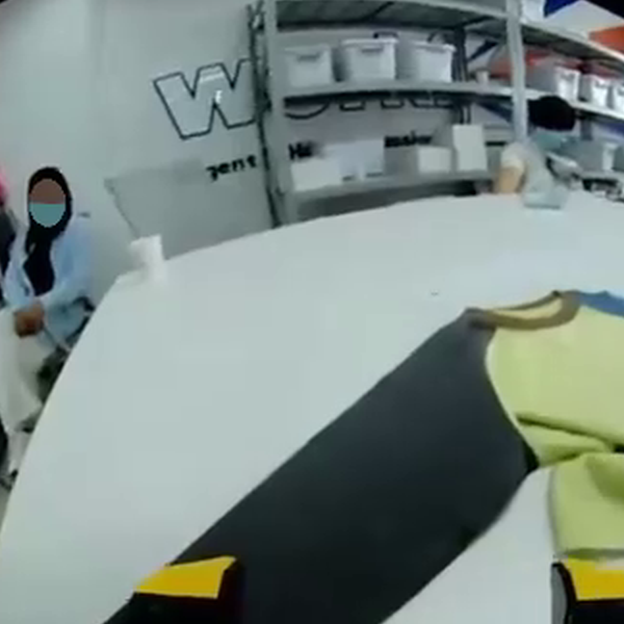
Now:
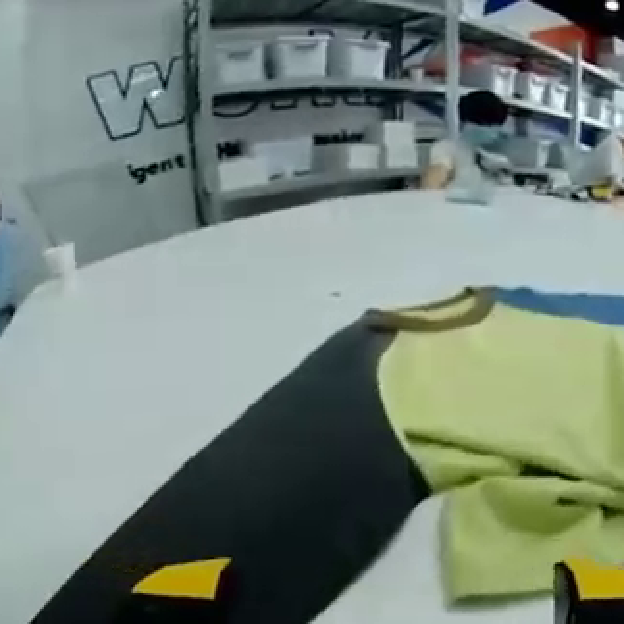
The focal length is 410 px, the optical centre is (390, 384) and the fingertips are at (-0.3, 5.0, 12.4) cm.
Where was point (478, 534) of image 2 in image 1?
[581, 500]
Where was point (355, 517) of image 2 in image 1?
[476, 485]
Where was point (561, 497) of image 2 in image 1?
out of view
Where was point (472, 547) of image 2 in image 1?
[576, 510]
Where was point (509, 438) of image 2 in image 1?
[602, 422]
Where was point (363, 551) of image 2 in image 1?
[484, 513]
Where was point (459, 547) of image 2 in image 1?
[566, 510]
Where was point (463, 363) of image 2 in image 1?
[557, 358]
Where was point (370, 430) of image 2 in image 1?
[486, 413]
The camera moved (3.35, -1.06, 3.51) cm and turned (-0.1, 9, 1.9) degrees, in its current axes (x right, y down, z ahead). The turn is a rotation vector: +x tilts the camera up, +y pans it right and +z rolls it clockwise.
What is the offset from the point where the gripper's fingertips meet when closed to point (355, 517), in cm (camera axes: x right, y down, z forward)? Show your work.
Match in image 1: (476, 485)
Lens distortion: too large to triangulate
Depth by eye ≈ 19.9 cm
Right of the camera ≈ -1.8 cm
Down from the camera ≈ 6.7 cm
Offset = (right, down, depth) − fingertips = (-1.8, 6.7, 19.9) − (-0.3, 5.0, 12.4) = (-1.5, 1.7, 7.5) cm
Between the fingers? no
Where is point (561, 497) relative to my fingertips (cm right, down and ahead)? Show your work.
Match in image 1: out of view, so can't triangulate
Depth by eye ≈ 18.7 cm
Right of the camera ≈ 8.6 cm
Down from the camera ≈ 5.7 cm
Offset = (right, down, depth) − fingertips = (8.6, 5.7, 18.7) − (-0.3, 5.0, 12.4) = (8.9, 0.7, 6.3) cm
Between the fingers? no
